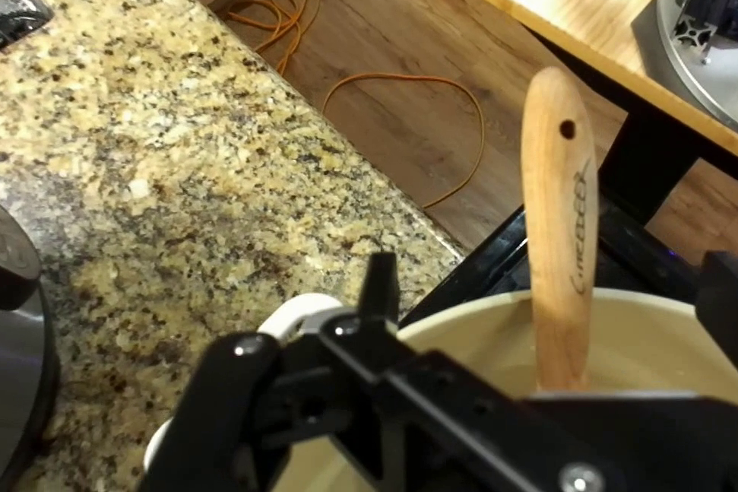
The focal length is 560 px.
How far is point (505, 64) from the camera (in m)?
1.53
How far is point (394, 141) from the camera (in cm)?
141.8
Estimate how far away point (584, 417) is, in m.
0.09
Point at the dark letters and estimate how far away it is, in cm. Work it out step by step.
Location: (581, 226)
Edges: (576, 292), (581, 168)
Size in pixels = sqrt((581 - 576)^2 + (292 - 168)^2) = 124 px
Real size ≈ 3.8 cm
Depth = focal length * real size / size in pixels = 560 * 3.8 / 124 = 17.2 cm
